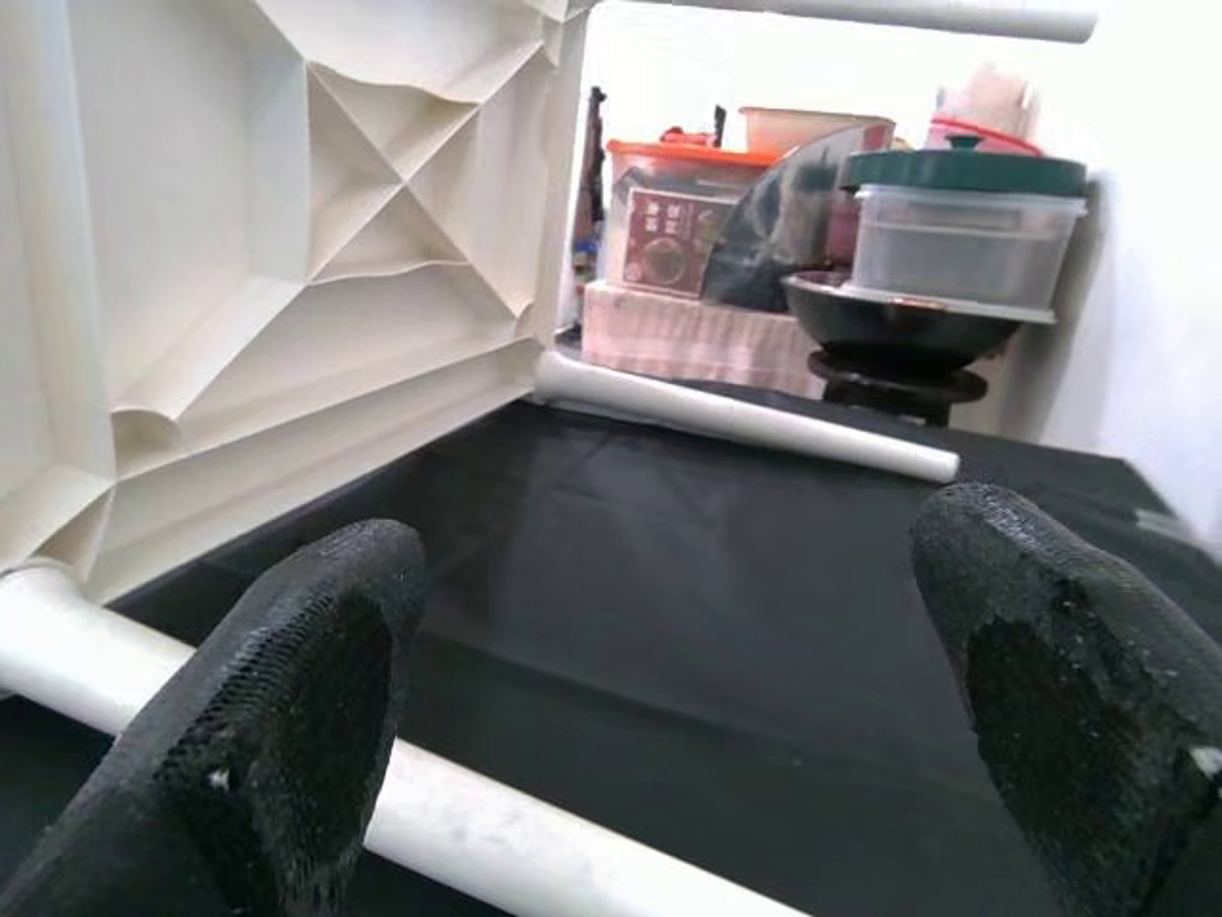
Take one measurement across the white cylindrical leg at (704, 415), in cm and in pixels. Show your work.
True size ~ 37.9 cm
Edges: (537, 373), (954, 478)
Apparent size = sqrt((954 - 537)**2 + (478 - 373)**2) = 430 px
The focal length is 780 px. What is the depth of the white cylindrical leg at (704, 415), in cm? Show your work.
Distance from the camera = focal length * true size / apparent size = 780 * 37.9 / 430 = 68.7 cm
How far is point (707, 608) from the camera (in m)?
0.424
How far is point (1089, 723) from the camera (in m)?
0.067
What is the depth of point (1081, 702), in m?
0.068
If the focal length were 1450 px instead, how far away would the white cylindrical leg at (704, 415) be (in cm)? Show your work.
Distance from the camera = focal length * true size / apparent size = 1450 * 37.9 / 430 = 127.8 cm
